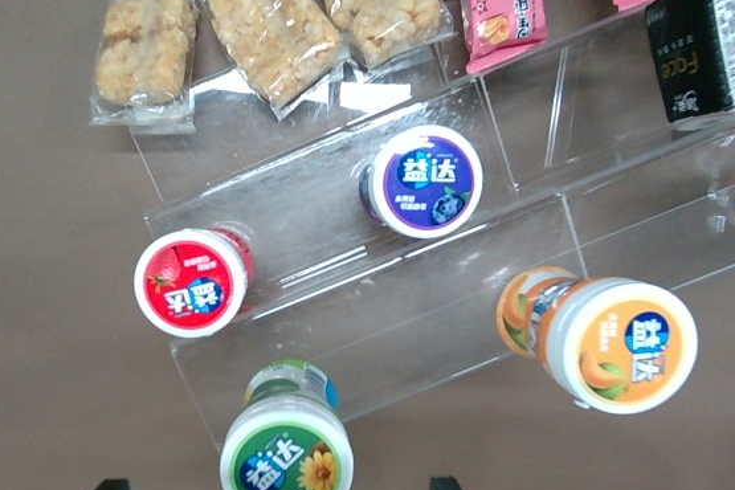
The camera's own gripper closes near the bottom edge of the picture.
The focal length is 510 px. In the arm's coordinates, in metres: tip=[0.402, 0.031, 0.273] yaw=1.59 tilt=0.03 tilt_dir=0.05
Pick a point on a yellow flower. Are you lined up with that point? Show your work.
Yellow flower: pixel (318, 469)
Spot straight below the gripper: (293, 420)
Offset right in the picture ≈ 0.010 m
Offset up in the picture ≈ -0.021 m
Picture right, in the arm's axes = (cos(yaw), sin(yaw)) = (cos(1.59), sin(1.59)) = (-0.019, 1.000)
Picture up, in the arm's axes = (-sin(yaw), cos(yaw)) = (-1.000, -0.019)
Move = offset right × picture right + offset up × picture up = 0.010 × (-0.019, 1.000) + (-0.021) × (-1.000, -0.019) = (0.021, 0.010) m
Goal = tip + move = (0.402, 0.031) + (0.021, 0.010) = (0.423, 0.041) m
Length of the move = √(0.021² + 0.010²) = 0.023 m
Lined up (within 0.02 m)? 0.023 ≥ 0.02, so no
